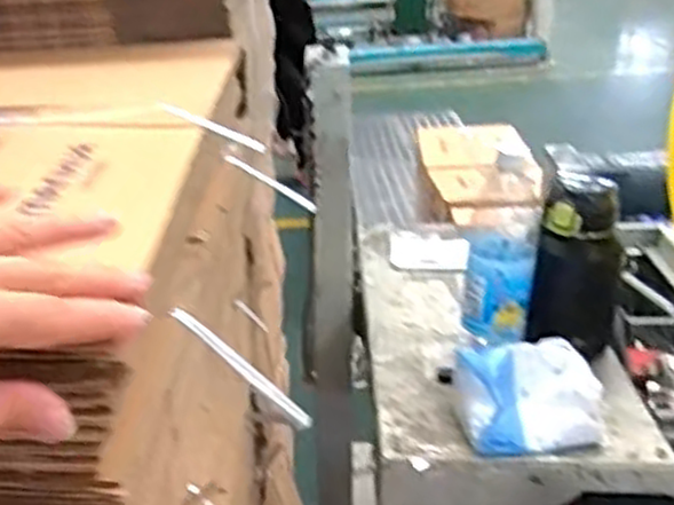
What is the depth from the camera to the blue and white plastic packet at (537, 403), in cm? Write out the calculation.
Edges: (455, 392), (603, 392)
Physical span across the line of sight ≈ 13.7 cm
Apparent span = 603 - 455 = 148 px
Focal length ≈ 820 px
Depth = focal length * physical span / apparent span = 820 * 13.7 / 148 = 75.9 cm
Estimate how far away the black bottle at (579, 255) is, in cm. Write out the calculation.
Edges: (610, 179), (585, 359)
Physical span across the line of sight ≈ 18.8 cm
Apparent span = sqrt((610 - 585)^2 + (359 - 179)^2) = 182 px
Depth = focal length * physical span / apparent span = 820 * 18.8 / 182 = 84.7 cm
